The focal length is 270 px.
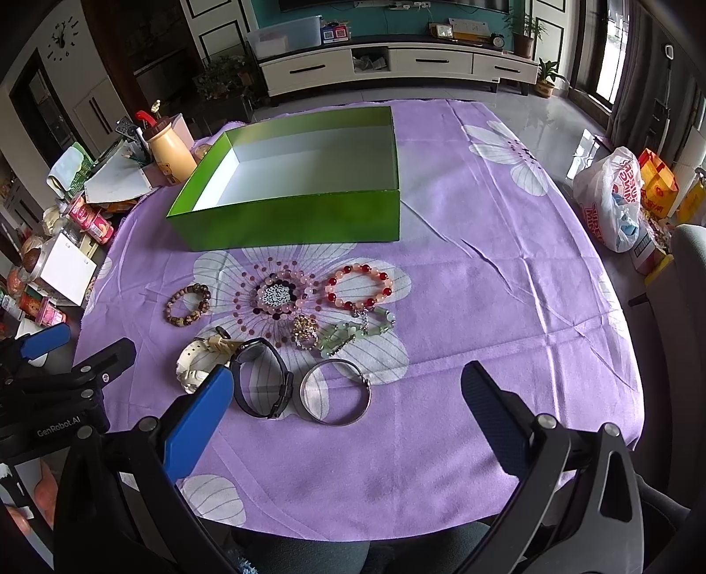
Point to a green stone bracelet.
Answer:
[353,334]

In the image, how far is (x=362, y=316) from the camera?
9.95 inches

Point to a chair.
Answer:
[689,283]

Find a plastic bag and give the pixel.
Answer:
(613,199)

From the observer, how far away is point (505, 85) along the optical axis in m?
1.430

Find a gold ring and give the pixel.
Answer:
(306, 329)

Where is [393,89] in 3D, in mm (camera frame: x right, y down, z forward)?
(306, -1349, 1481)

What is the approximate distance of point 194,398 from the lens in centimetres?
7.7

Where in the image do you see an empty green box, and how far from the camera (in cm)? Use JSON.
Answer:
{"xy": [309, 217], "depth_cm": 26.4}

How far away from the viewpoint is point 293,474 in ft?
0.608

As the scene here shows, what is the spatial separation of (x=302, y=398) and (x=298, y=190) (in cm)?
26.8

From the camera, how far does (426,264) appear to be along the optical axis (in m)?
0.271

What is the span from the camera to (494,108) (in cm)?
129.6

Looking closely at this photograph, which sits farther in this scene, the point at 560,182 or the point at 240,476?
the point at 560,182

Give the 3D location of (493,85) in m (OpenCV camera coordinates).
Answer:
(1.080, -1.505, 1.385)

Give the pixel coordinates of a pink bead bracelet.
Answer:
(283, 295)

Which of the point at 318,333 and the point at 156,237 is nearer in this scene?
the point at 318,333

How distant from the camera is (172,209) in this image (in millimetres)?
277

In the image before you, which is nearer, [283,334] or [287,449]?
[287,449]

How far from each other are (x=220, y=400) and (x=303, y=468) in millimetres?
145

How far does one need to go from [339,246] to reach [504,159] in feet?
1.014

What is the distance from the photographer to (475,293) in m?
0.248

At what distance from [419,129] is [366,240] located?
0.278 meters
